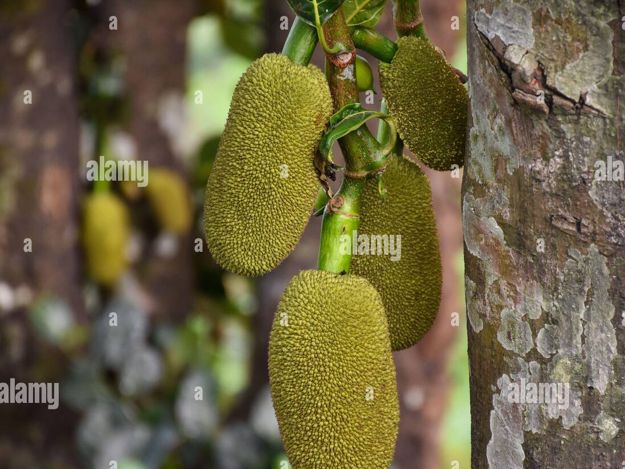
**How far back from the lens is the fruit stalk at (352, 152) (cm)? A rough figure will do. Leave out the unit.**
140

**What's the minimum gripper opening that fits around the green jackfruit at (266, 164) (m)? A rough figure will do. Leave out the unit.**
0.12

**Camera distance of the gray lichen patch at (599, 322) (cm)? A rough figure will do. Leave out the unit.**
120

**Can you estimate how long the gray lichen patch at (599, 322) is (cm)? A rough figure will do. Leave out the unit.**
15

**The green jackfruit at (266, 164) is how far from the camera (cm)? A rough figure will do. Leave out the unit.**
135

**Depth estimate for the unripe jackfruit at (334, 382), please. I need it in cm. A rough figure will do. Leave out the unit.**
132

